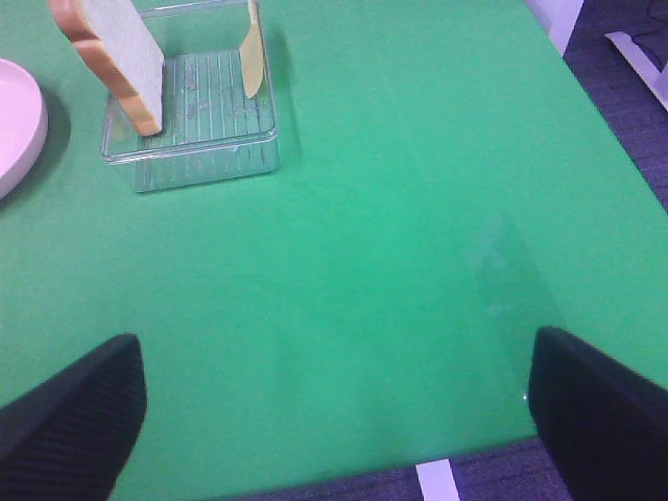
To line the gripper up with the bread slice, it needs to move 16.3 cm left.
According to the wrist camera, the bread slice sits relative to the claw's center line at 7.2 cm up.
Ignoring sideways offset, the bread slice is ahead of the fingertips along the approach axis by 32.5 cm.
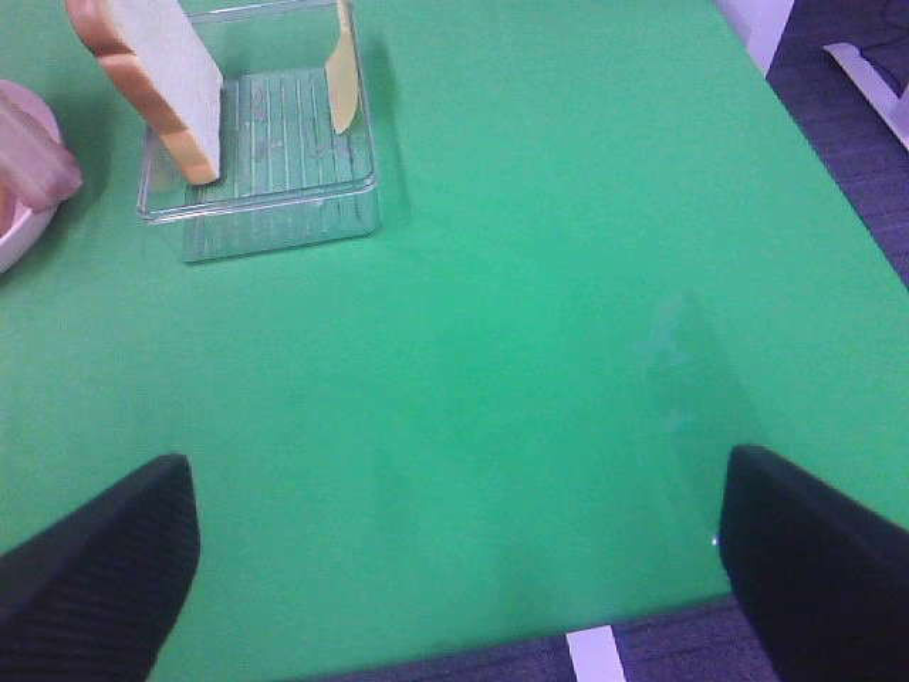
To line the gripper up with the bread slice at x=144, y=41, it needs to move 16.3 cm left.
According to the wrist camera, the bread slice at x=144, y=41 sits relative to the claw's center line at 7.3 cm up.
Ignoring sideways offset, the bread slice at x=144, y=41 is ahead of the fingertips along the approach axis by 32.1 cm.
